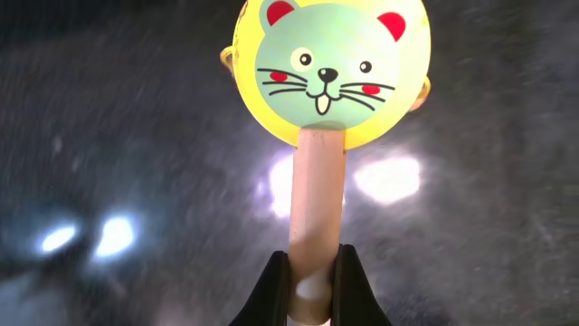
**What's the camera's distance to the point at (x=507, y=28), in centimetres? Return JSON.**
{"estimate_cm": 22.5}

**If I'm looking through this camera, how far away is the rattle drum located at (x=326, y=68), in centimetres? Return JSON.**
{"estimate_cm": 7.2}

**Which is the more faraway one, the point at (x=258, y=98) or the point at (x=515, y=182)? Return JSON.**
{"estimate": "point at (x=515, y=182)"}

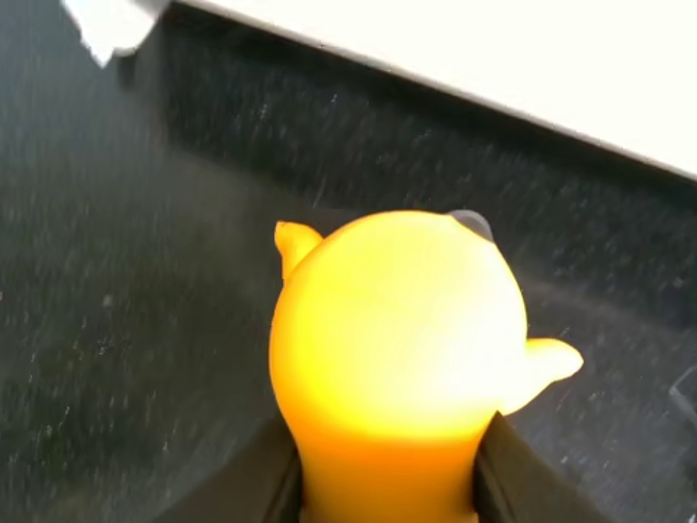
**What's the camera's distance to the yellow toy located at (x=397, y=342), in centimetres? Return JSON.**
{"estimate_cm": 6.8}

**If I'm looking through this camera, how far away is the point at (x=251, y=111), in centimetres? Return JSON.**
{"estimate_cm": 29.1}

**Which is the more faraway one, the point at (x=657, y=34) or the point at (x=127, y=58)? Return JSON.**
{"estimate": "point at (x=127, y=58)"}

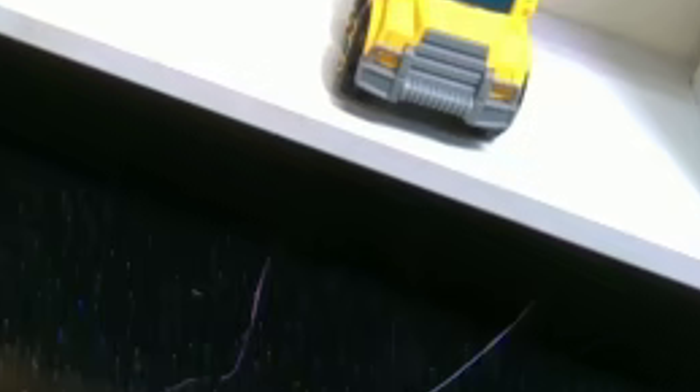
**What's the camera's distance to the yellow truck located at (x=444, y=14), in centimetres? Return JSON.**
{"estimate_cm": 29.9}

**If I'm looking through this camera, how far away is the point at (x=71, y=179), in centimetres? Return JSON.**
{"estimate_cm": 38.9}

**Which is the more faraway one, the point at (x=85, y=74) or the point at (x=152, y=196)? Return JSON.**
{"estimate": "point at (x=85, y=74)"}

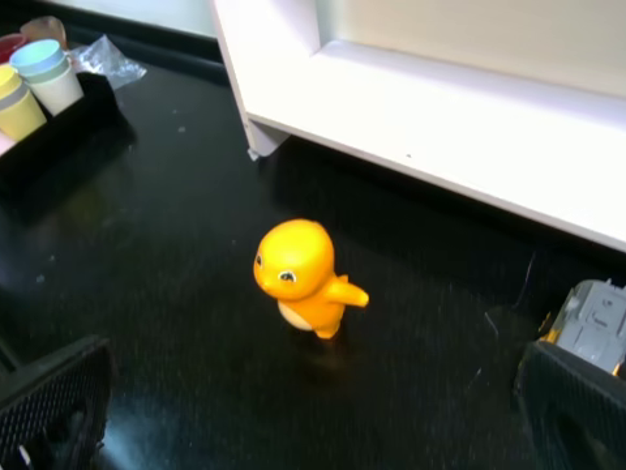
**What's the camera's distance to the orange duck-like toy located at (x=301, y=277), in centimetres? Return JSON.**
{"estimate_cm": 33.3}

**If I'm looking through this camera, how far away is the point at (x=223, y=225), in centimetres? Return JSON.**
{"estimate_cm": 54.1}

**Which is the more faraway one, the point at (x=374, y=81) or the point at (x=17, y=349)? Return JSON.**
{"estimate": "point at (x=374, y=81)"}

